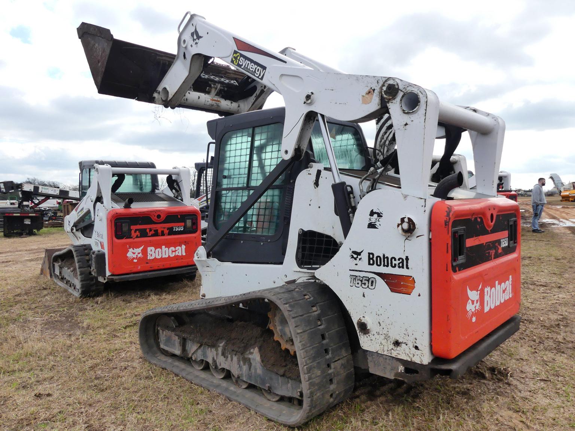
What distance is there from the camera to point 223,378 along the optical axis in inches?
143

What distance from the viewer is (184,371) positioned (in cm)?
383

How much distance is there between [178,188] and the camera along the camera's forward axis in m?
8.02

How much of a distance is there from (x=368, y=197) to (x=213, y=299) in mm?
1590

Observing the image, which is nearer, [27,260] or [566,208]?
[27,260]

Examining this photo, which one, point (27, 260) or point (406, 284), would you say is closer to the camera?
point (406, 284)

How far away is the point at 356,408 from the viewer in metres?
3.05

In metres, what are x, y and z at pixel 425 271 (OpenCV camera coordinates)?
(0.78, 0.31, 2.50)

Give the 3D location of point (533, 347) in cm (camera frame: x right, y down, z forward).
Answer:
(233, 126, 420)

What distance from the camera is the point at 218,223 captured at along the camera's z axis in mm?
4258

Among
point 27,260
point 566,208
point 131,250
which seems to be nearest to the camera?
point 131,250

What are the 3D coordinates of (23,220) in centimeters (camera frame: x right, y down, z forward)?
(-1119, 21, 1878)

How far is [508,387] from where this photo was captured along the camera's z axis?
3.38 m

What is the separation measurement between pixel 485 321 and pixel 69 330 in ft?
15.4

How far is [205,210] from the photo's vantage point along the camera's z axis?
422 inches

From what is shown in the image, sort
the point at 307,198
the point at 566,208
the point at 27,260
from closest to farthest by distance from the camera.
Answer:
the point at 307,198
the point at 27,260
the point at 566,208

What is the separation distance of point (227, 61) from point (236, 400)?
9.44 ft

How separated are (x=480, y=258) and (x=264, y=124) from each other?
79.2 inches

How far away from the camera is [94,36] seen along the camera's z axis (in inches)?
196

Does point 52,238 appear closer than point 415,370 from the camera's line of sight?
No

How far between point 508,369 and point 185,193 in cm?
580

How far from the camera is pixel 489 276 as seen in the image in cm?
301

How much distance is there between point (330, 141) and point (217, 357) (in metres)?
1.95
